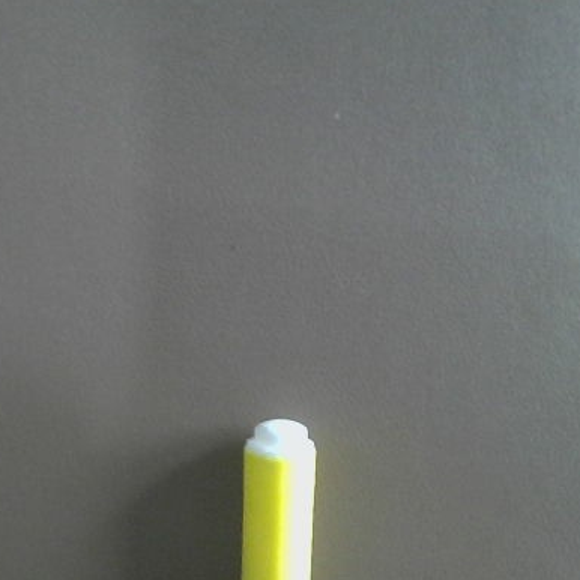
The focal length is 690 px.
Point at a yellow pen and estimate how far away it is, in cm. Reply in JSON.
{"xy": [280, 453], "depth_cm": 15.1}
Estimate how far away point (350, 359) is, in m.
0.163
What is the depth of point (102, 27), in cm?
15.5
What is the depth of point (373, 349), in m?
0.163
